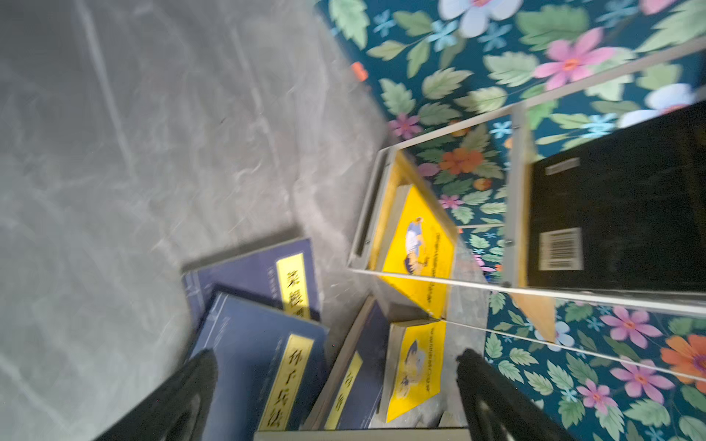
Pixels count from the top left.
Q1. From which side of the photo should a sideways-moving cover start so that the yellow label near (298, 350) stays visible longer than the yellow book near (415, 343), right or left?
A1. right

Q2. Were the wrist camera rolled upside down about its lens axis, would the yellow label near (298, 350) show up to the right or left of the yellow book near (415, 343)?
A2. right

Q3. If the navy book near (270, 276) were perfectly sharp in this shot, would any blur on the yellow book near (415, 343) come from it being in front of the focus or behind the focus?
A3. behind the focus

